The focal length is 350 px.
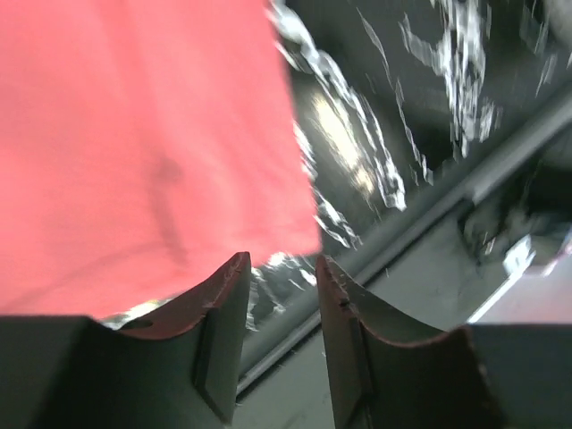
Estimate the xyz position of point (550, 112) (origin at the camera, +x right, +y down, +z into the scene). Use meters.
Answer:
(0.275, -0.111, 0.361)

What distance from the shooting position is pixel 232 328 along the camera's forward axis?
0.346ft

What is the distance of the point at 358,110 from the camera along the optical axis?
0.908 ft

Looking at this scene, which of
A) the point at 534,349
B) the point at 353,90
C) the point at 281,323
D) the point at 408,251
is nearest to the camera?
the point at 534,349

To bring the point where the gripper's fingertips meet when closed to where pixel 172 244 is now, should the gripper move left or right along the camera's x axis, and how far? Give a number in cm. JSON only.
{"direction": "left", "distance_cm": 7.3}

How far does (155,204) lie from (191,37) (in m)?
0.106

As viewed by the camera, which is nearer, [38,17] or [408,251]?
[38,17]

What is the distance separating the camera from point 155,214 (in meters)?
0.220

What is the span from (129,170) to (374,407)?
7.66 inches

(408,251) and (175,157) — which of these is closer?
(175,157)

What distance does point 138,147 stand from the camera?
20.9 cm

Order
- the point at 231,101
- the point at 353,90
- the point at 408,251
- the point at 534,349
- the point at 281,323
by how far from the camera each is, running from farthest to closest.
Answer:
1. the point at 408,251
2. the point at 281,323
3. the point at 353,90
4. the point at 231,101
5. the point at 534,349

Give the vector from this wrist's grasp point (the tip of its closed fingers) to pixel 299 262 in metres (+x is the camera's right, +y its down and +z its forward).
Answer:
(0.012, 0.017, 0.135)

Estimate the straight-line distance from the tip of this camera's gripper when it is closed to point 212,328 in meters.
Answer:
0.073

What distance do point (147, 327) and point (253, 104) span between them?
19.8cm

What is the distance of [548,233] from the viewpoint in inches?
15.25

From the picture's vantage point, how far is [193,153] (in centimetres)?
22.3

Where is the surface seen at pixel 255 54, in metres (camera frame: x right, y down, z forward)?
(-0.022, -0.110, 0.234)

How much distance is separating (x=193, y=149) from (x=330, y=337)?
6.23 inches

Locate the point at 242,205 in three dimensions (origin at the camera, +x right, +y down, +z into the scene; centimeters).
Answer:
(-3.1, -0.9, 24.2)

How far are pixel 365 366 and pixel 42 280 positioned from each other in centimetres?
22.3

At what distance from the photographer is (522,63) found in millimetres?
333

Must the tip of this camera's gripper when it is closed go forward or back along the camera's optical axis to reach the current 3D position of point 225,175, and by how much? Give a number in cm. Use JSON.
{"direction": "forward", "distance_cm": 8.5}

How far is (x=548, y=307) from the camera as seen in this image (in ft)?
1.400

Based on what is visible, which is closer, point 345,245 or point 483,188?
point 345,245

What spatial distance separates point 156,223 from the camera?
0.221 meters

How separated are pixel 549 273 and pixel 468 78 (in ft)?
0.862
